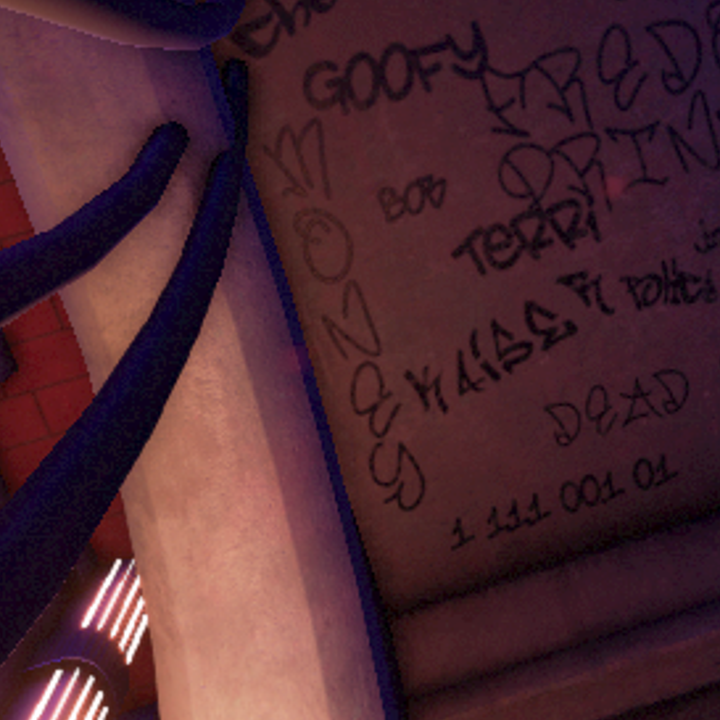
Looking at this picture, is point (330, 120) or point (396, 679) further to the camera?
point (396, 679)

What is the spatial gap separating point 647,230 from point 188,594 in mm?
4121

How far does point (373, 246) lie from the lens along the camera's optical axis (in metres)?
6.40

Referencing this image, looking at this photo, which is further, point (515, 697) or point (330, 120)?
point (515, 697)

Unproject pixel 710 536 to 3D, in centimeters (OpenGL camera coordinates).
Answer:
(299, -147, -700)

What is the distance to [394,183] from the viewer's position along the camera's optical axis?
6.24 meters

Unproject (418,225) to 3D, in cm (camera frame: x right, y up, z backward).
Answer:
(47, 105, -634)

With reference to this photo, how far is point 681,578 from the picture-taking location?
6.94 metres

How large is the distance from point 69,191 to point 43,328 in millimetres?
4433

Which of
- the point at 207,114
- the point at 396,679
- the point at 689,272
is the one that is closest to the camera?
the point at 207,114

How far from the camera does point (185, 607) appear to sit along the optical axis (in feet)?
16.0

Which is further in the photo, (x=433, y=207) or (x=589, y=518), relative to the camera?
(x=589, y=518)

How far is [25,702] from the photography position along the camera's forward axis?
766 centimetres

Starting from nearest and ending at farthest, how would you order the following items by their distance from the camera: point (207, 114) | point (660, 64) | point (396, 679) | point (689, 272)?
point (207, 114) → point (660, 64) → point (689, 272) → point (396, 679)

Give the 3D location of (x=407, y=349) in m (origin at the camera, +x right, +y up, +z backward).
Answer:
(0.41, 0.11, -6.65)

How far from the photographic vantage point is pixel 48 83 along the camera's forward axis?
176 inches

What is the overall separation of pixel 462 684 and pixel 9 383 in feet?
17.1

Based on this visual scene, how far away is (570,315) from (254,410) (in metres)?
2.87

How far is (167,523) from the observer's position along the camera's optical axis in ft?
16.2

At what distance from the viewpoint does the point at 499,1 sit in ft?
19.1

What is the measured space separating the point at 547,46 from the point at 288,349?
299 centimetres

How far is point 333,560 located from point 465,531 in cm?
245

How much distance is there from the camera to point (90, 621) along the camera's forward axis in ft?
28.1
